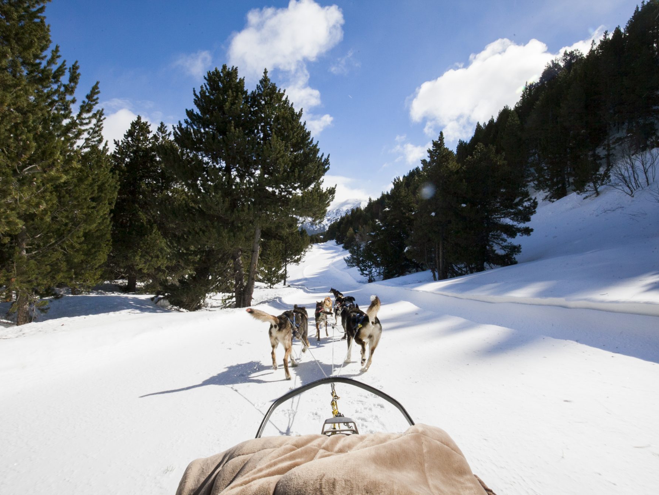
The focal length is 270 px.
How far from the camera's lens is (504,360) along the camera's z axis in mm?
4818

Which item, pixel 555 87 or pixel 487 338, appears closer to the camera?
pixel 487 338

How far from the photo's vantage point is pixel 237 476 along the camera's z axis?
111 cm

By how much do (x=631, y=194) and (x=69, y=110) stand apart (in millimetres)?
31226

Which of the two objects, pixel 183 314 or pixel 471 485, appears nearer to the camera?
pixel 471 485

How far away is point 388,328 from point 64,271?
1062 cm

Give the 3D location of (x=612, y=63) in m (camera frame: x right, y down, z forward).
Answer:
(27.33, -17.78, 27.33)

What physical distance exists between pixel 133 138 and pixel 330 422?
19.6 meters

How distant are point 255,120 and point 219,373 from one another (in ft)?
37.3

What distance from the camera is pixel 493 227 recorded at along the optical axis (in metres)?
17.3

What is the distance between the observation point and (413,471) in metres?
1.09

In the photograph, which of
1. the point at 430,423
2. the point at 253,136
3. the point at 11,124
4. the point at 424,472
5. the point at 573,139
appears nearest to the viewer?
the point at 424,472

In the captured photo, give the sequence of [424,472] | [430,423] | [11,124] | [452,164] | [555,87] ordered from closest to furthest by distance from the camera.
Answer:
[424,472] < [430,423] < [11,124] < [452,164] < [555,87]

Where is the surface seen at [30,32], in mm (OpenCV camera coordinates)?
(-7835, -5621, 6976)

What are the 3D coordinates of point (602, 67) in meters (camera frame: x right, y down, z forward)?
(27.10, -17.92, 28.14)

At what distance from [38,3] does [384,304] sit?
15739 mm

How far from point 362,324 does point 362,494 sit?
13.7 ft

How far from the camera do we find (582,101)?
2810 centimetres

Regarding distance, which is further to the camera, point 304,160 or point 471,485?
point 304,160

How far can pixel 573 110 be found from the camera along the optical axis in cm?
2846

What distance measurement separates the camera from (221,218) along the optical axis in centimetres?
1221

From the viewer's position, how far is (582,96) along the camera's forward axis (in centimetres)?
2808

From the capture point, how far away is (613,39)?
29.5 m
